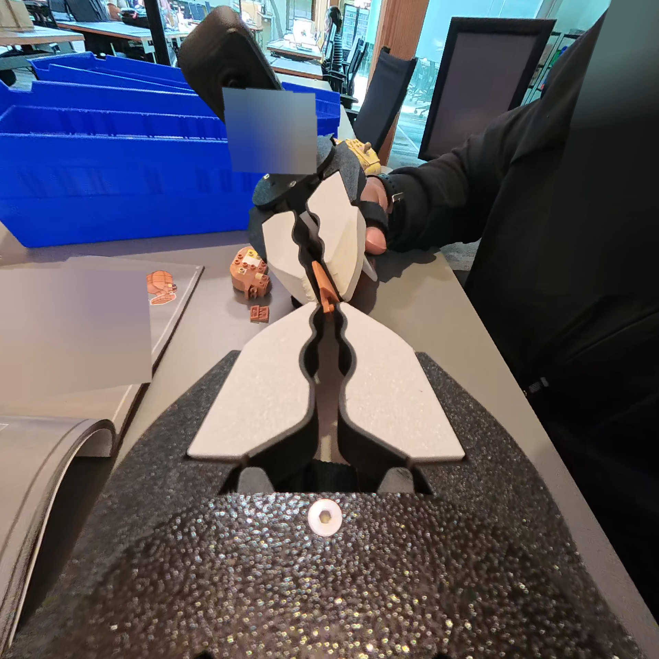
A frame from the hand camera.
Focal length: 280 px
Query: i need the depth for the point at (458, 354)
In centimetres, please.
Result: approximately 26.4 centimetres
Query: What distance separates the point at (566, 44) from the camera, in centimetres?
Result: approximately 315.5 centimetres
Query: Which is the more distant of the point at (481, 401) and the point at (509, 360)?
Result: the point at (509, 360)
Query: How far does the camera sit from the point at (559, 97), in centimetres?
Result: approximately 25.5 centimetres
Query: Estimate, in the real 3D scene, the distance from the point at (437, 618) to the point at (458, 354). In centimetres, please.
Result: approximately 25.0 centimetres
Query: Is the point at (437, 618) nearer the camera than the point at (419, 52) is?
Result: yes
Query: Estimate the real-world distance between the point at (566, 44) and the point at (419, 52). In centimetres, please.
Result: approximately 164.7 centimetres
